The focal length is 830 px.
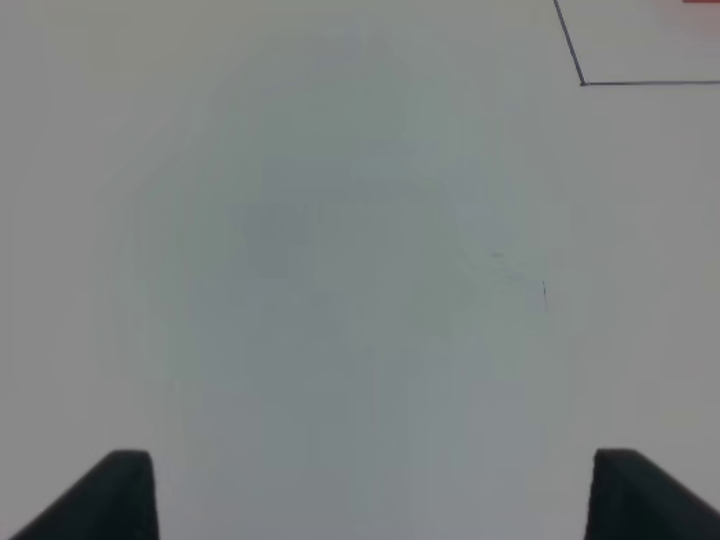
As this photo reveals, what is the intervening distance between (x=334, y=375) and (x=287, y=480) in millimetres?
54

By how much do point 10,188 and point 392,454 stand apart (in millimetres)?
247

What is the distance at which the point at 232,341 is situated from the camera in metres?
0.396

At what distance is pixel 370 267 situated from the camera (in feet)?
1.395

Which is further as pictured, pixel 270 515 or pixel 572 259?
pixel 572 259

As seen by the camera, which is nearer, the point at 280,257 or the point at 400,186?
the point at 280,257

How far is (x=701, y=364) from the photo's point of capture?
401 millimetres

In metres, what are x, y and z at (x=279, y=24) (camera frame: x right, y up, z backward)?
(-0.051, 0.157, -0.533)

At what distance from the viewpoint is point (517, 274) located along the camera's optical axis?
1.401 feet

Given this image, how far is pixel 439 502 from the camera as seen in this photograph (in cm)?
35.6

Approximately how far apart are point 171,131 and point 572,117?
233 mm

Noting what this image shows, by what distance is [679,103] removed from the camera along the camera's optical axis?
1.655ft

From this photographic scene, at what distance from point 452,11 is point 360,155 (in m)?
0.142

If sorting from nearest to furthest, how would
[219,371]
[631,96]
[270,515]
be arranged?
[270,515], [219,371], [631,96]

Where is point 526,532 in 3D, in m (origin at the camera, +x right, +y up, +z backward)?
(0.069, -0.109, -0.350)

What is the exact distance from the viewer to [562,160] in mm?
475

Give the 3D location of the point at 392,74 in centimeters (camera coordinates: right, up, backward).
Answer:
(2.0, 11.9, -50.9)

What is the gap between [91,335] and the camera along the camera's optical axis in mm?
394

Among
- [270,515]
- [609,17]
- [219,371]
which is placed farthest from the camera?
[609,17]

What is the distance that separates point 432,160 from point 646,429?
183mm

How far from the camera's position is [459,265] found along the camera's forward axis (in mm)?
428

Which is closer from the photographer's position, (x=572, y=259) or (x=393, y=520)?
(x=393, y=520)
